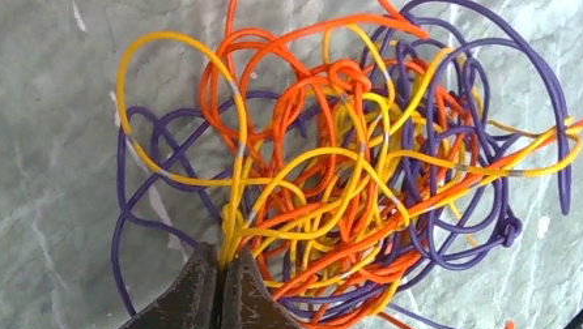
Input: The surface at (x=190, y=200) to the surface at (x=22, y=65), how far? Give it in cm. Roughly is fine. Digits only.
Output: 6
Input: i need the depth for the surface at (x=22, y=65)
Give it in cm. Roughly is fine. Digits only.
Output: 13
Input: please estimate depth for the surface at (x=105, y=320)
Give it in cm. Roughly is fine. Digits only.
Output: 16
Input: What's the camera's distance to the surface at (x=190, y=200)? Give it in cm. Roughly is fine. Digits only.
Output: 17
